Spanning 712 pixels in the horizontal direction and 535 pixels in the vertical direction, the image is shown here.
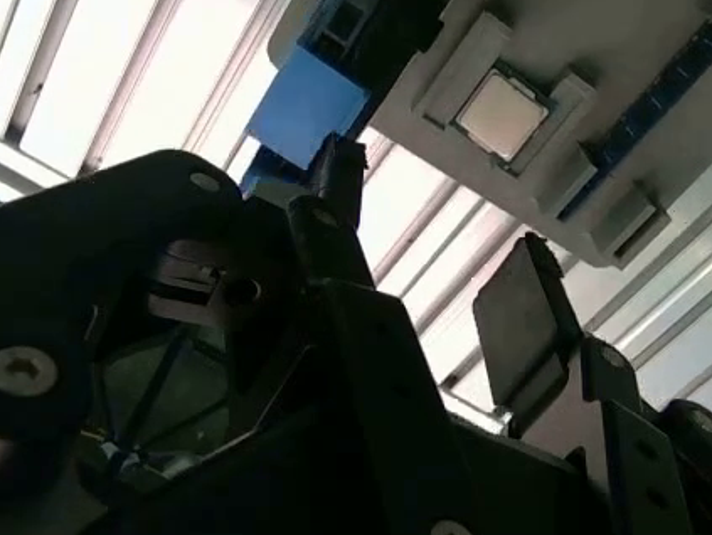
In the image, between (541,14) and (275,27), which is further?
(275,27)

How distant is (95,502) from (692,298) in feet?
1.203

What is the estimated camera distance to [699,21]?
0.281 metres

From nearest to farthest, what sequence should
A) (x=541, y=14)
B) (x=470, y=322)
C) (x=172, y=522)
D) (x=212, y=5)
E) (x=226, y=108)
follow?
(x=172, y=522) < (x=541, y=14) < (x=212, y=5) < (x=226, y=108) < (x=470, y=322)

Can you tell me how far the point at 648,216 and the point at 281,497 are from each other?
0.926 feet

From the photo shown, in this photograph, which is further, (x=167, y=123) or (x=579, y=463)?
(x=167, y=123)

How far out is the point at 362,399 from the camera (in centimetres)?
7.6

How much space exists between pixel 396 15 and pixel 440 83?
15.1 cm

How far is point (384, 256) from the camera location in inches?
14.54

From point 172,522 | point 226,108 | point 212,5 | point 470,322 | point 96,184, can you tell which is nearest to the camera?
point 172,522

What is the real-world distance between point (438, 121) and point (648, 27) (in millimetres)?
100

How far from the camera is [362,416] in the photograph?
0.074m

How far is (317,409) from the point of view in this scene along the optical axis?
8.2cm

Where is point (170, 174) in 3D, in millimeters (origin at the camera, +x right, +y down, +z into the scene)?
(-28, -14, 102)

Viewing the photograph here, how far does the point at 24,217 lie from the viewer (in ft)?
0.273

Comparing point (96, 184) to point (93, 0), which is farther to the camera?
point (93, 0)

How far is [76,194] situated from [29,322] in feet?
0.084

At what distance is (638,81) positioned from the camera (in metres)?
0.297

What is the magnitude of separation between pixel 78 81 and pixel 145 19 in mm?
50

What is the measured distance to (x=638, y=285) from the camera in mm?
364

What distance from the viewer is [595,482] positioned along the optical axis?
86 millimetres

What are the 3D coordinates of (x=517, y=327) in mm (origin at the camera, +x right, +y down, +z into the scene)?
(33, 12, 136)

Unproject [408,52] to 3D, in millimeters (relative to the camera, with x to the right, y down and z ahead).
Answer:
(12, -51, 156)
